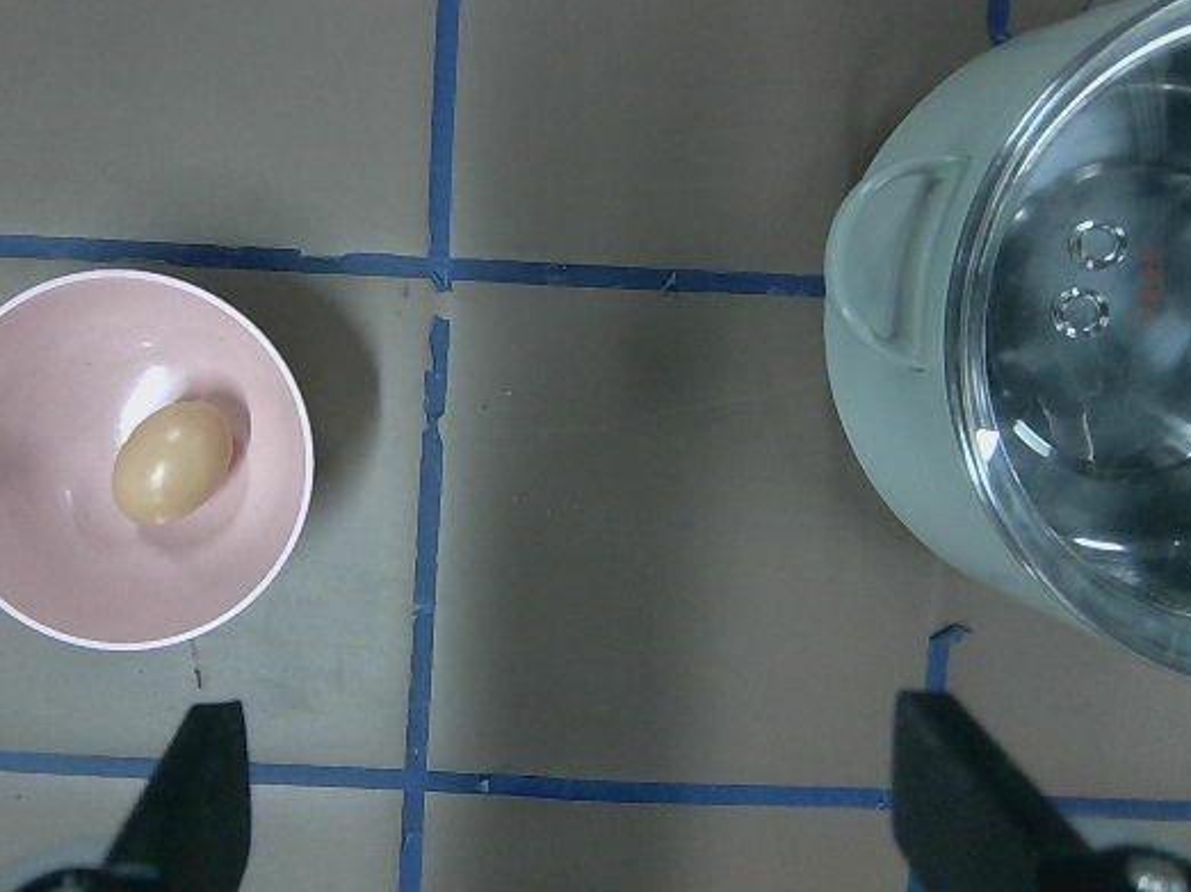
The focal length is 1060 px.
If a printed copy of the photo were rotated by 180 degrees once, where would the egg seen at <174, 459> be, left or right?
Answer: right
To put the egg seen at <174, 459> at the image centre by turning the camera, should the camera turn left or right?
Answer: left
